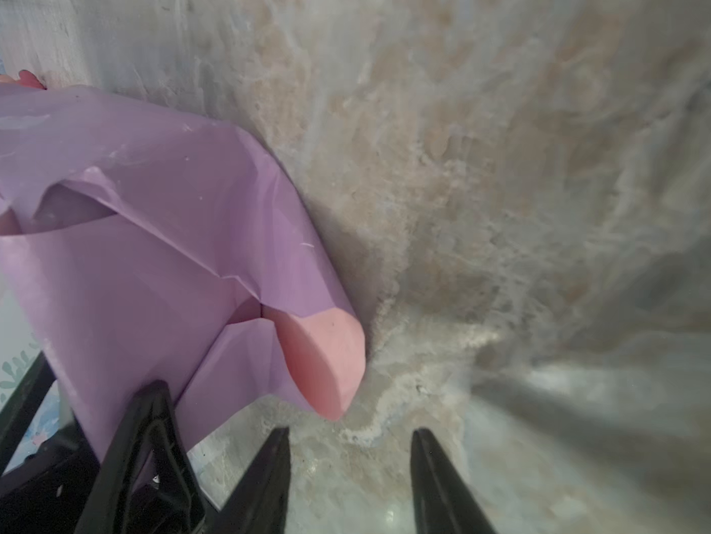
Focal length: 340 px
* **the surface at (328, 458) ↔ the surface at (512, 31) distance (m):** 0.184
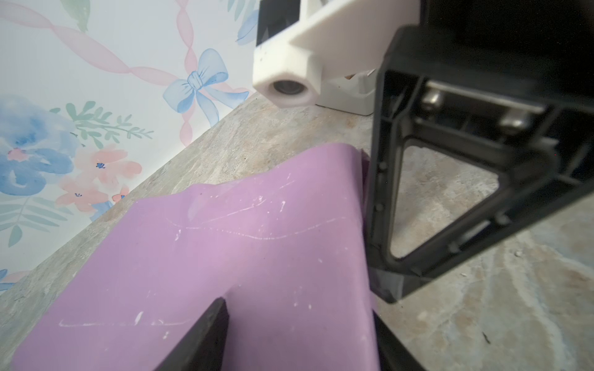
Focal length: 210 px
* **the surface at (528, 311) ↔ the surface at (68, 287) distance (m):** 0.284
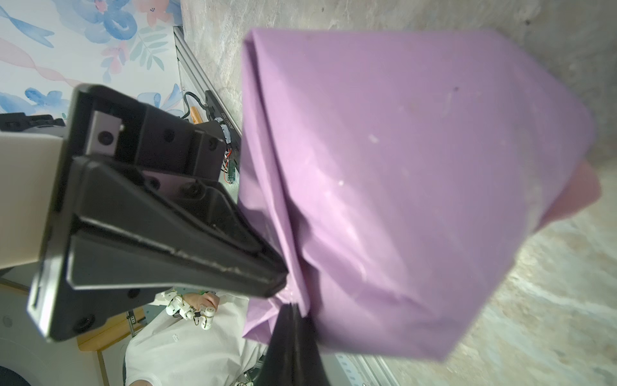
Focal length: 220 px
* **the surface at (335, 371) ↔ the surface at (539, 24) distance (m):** 0.482
